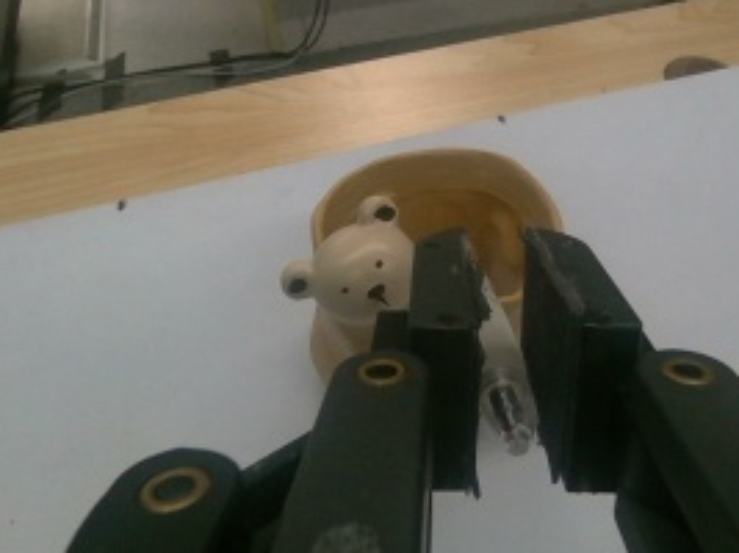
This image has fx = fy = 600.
the bear cup located at (366, 272)-the surface at (516, 197) closer to camera	the bear cup located at (366, 272)
the surface at (535, 73)-the surface at (148, 363) closer to camera	the surface at (148, 363)
the surface at (527, 62)-the surface at (333, 250) closer to camera	the surface at (333, 250)
the surface at (477, 526)-the surface at (427, 377) closer to camera	the surface at (427, 377)
Distance (the bear cup located at (366, 272), the surface at (535, 73))	28.6 centimeters
